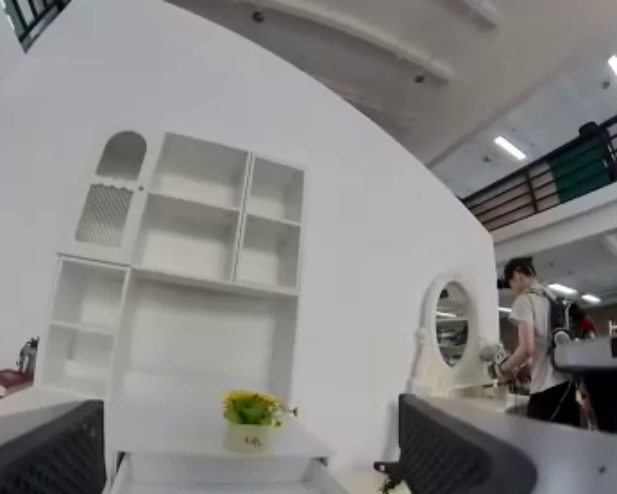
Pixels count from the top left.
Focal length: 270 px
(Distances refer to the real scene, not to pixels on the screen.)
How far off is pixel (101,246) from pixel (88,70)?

141 centimetres

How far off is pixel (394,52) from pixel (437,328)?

496 centimetres

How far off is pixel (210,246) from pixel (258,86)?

118 centimetres

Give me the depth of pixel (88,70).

125 centimetres

